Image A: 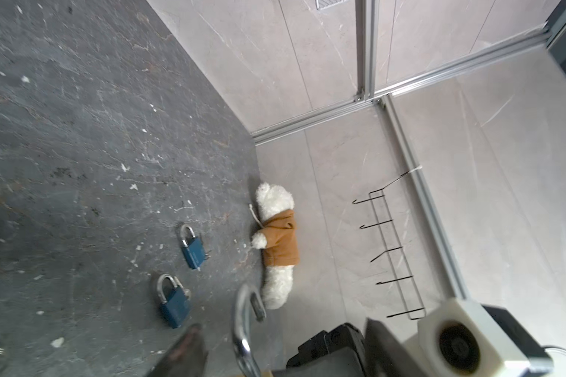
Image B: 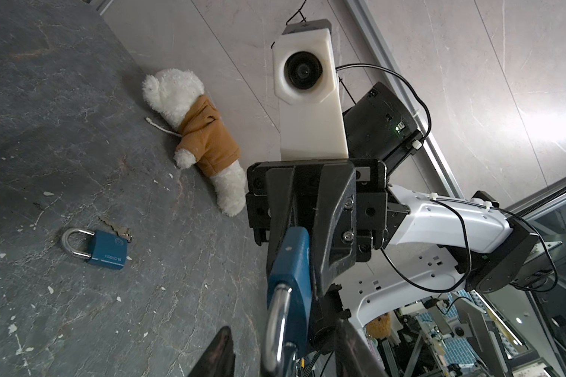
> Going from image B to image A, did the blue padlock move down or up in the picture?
down
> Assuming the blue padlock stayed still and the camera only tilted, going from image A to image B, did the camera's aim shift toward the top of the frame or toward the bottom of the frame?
toward the bottom of the frame
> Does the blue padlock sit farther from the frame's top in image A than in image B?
yes
